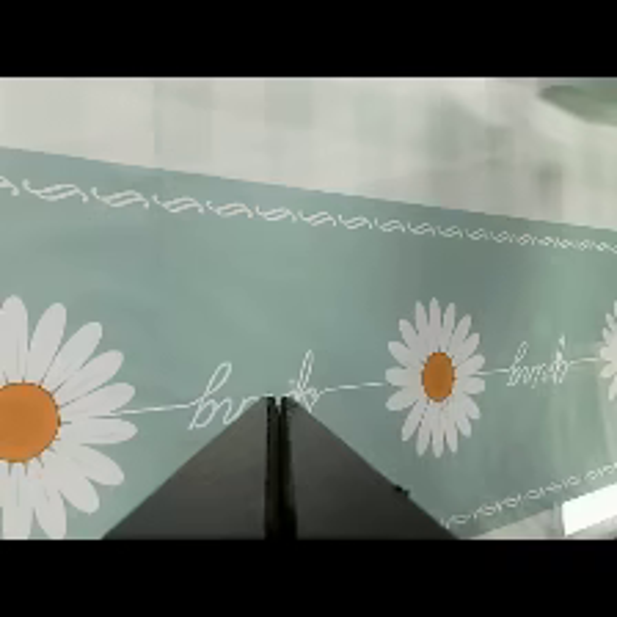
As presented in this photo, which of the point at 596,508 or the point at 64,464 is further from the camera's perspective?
the point at 596,508

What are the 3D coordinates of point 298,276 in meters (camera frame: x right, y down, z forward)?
(0.007, -0.027, 0.427)

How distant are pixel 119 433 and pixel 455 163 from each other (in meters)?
0.34

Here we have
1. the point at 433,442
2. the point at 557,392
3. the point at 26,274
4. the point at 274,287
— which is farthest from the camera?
the point at 557,392

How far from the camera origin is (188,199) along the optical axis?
0.38 meters

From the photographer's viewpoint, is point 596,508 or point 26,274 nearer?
point 26,274

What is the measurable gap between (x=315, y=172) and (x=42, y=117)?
0.18 metres

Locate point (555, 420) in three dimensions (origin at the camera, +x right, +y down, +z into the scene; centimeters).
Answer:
(25.0, 9.4, 61.8)

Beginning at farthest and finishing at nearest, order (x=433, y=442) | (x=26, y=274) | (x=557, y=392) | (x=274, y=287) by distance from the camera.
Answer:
(x=557, y=392) > (x=433, y=442) > (x=274, y=287) > (x=26, y=274)

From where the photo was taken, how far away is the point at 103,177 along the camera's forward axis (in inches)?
13.61

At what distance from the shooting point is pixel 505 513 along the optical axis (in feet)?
1.85

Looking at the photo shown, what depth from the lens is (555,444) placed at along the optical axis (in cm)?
61.7

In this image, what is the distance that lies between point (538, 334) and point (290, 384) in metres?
0.29

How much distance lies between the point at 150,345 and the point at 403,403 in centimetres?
21.0

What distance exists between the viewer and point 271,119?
415 millimetres

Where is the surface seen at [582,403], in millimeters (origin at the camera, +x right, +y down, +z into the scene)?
(291, 83, 651)

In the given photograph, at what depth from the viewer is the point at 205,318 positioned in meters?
0.38

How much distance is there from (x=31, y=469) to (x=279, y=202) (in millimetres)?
213

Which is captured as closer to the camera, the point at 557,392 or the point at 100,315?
the point at 100,315

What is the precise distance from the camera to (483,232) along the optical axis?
0.55 m

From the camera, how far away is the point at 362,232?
463 mm

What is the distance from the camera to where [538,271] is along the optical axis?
0.60m

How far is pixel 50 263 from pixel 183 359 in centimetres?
9.0
